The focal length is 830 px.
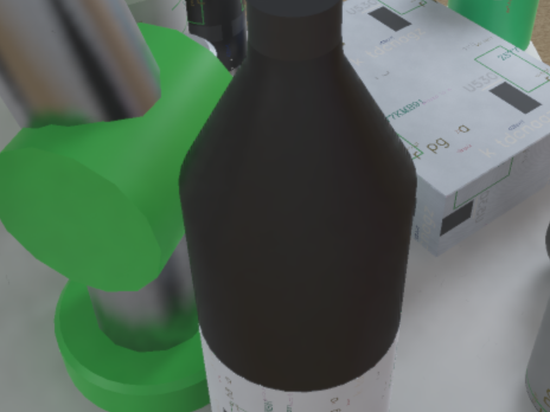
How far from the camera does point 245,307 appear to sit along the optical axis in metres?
0.301

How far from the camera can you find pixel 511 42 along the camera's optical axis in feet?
2.344

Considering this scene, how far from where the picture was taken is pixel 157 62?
0.406 meters

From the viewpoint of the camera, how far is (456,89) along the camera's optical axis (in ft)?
2.012

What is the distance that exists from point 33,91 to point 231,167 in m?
0.132

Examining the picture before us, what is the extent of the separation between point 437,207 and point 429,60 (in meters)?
0.144

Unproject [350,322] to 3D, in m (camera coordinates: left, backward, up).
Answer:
(-0.027, -0.307, -0.042)

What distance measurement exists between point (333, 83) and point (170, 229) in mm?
150

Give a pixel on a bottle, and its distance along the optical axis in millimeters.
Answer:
[299,258], 277 millimeters

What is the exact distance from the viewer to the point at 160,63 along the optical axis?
0.407 metres

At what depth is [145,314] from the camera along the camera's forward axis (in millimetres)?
466

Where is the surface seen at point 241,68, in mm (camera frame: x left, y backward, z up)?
(11, -273, 46)

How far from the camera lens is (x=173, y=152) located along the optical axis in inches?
15.32

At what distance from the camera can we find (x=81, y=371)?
19.14 inches
